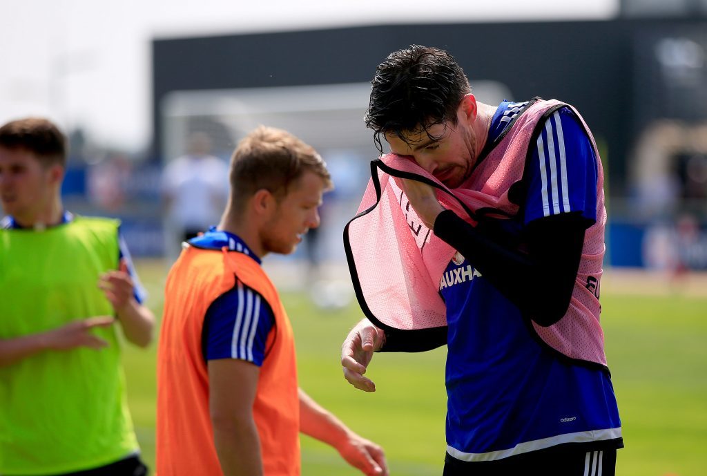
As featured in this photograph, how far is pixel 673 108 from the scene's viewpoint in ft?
189

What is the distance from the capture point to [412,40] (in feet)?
201

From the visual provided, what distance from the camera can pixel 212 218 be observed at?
32.8 metres

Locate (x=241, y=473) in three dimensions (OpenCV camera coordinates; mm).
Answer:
(-327, 691, 5504)

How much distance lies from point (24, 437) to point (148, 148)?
2704 inches

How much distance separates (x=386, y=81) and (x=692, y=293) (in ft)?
113

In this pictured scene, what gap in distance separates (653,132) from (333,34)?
44.0 ft

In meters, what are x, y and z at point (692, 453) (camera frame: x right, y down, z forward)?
(2.58, 1.64, 14.28)

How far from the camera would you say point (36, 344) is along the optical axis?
7.70 meters

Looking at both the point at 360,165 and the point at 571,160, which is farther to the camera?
the point at 360,165

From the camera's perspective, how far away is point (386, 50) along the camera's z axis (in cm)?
6312

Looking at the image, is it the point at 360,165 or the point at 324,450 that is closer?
the point at 324,450

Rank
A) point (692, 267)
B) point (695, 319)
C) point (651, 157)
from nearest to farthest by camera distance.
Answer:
point (695, 319), point (692, 267), point (651, 157)

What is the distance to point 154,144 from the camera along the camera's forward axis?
73.5m

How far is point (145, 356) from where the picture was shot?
25.0m

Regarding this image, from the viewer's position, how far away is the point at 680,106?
57.3 meters

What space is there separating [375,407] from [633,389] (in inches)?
119

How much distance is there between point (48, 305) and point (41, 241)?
0.32 meters

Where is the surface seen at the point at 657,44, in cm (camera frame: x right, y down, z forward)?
(945, -601, 5828)

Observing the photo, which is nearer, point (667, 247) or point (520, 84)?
point (667, 247)

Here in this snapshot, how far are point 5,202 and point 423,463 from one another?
633 cm

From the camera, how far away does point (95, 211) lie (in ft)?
188

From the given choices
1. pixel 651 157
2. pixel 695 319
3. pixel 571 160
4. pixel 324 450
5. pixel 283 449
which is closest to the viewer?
pixel 571 160
